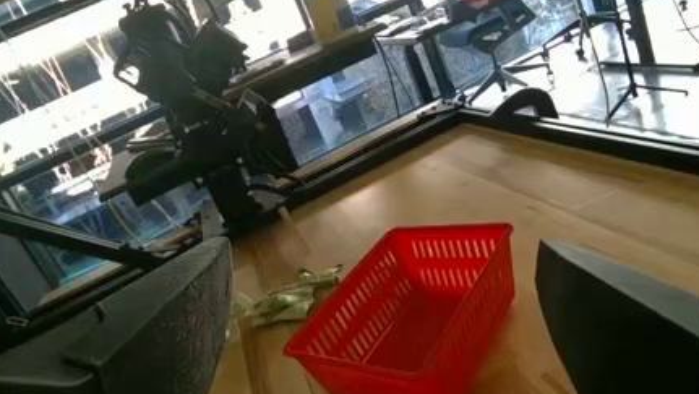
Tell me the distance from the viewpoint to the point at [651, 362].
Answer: Roughly 0.08 m
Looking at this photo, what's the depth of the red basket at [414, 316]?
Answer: Roughly 0.42 m
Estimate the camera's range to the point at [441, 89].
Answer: Roughly 2.90 m
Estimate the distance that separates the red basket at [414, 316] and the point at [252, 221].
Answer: Roughly 0.37 m
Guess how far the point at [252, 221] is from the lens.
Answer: Roughly 0.74 m
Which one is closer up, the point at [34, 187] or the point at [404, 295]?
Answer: The point at [404, 295]
